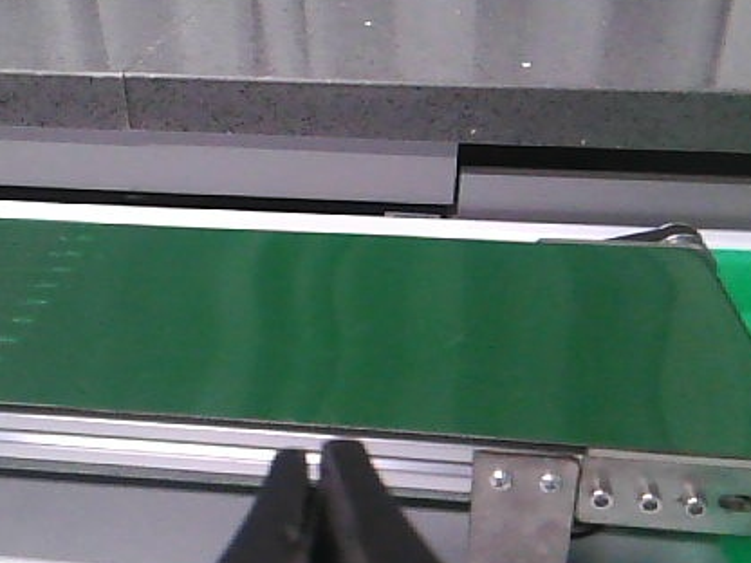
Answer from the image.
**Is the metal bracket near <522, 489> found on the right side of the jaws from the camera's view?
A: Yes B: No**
A

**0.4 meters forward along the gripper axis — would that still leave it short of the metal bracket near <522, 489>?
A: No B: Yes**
A

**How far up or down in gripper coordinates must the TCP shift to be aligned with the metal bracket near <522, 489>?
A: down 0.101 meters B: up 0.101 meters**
A

